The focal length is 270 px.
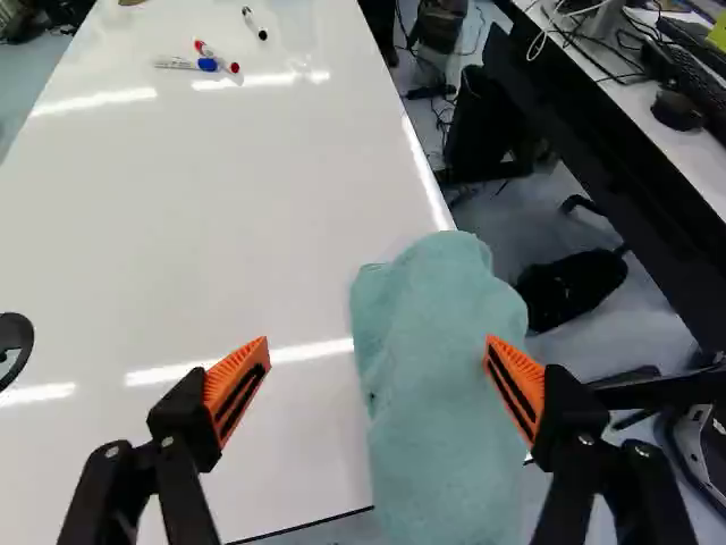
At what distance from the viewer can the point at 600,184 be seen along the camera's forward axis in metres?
0.563

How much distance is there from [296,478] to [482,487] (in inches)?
5.65

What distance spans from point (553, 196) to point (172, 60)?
5.292ft

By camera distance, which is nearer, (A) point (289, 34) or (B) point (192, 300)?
(B) point (192, 300)

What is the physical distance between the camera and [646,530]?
3.04 inches

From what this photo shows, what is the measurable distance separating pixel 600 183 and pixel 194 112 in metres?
0.770

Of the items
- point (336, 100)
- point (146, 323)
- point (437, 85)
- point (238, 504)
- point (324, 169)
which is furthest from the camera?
point (437, 85)

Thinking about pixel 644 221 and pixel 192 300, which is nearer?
pixel 192 300

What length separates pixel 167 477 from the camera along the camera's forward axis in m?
0.092

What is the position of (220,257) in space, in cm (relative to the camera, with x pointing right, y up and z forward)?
(-17.1, 2.9, 30.4)

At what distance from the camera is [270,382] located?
249 mm

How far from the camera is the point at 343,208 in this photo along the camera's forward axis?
34.0 cm

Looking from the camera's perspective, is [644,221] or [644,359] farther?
[644,359]

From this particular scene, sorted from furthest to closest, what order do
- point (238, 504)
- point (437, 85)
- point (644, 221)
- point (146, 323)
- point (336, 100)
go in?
point (437, 85)
point (644, 221)
point (336, 100)
point (146, 323)
point (238, 504)

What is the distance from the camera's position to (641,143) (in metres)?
0.444

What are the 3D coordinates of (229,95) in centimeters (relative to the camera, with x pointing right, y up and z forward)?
(-23.1, 30.2, 43.3)

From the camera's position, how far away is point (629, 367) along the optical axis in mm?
1058

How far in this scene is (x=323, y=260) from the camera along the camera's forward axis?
30.7cm

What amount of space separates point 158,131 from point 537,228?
1465 millimetres

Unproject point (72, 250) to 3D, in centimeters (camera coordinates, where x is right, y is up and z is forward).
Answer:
(-34.5, 3.7, 30.2)

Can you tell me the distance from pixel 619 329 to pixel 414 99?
170.0 cm

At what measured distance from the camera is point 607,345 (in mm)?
1092

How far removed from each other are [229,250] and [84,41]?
641 mm
